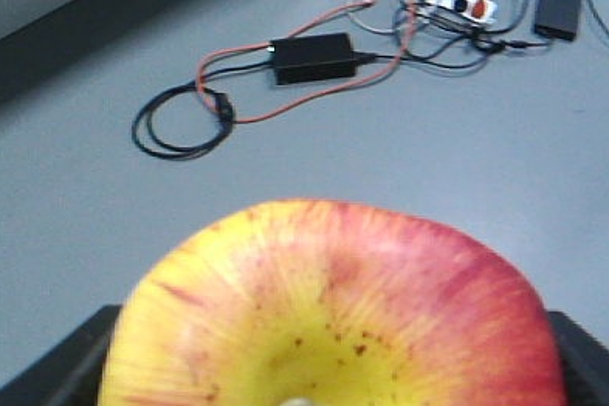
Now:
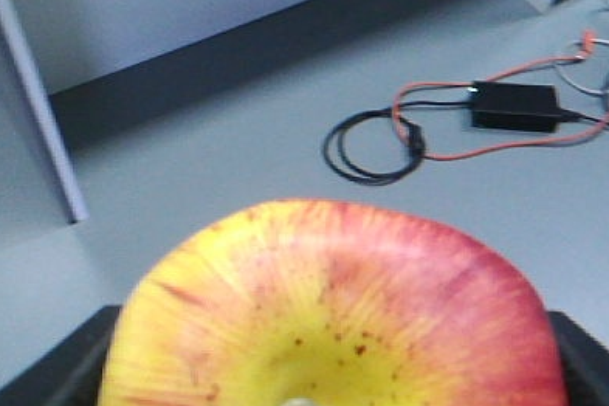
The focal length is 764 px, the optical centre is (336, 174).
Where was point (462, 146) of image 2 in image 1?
[269, 105]
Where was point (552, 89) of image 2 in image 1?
[346, 35]
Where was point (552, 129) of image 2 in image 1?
[352, 73]
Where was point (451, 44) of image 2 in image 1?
[245, 9]
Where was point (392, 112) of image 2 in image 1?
[197, 85]
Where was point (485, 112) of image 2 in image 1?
[287, 68]
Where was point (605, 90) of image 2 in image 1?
[395, 28]
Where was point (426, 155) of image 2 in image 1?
[236, 120]
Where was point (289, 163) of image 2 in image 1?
[98, 154]
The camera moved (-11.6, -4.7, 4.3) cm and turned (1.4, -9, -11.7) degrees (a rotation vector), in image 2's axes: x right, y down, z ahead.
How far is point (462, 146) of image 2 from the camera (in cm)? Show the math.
In image 1: (269, 105)
Lens distortion: small
With the camera's turn undone = (269, 105) rotated by (-1.4, 9, 11.7) degrees = (402, 124)
Shift in x = 402 − 462 = -60 px
Pixels from centre = 402 − 336 = 66 px
Depth = (focal length × move right − pixels from centre × move ahead) / shift = (764 × (-11.6) − 66 × 4.3) / (-60) = (-8862.4 − 283.8) / (-60) = -9146.2 / (-60) = 152.4 cm
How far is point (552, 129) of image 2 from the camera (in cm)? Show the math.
In image 1: (352, 73)
Lens distortion: small
With the camera's turn undone = (352, 73) rotated by (-1.4, 9, 11.7) degrees = (491, 108)
Shift in x = 491 − 552 = -61 px
Pixels from centre = 491 − 336 = 155 px
Depth = (focal length × move right − pixels from centre × move ahead) / shift = (764 × (-11.6) − 155 × 4.3) / (-61) = (-8862.4 − 666.5) / (-61) = -9528.9 / (-61) = 156.2 cm
